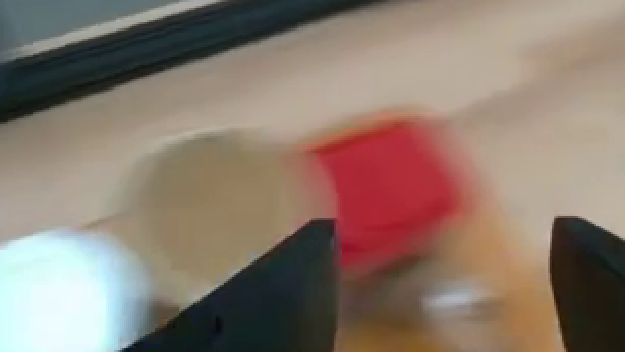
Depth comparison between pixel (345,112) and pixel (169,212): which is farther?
pixel (345,112)
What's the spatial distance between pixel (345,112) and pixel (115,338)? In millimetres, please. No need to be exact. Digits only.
213
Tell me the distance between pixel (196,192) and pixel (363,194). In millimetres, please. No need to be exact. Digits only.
64
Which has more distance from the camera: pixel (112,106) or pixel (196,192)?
pixel (112,106)
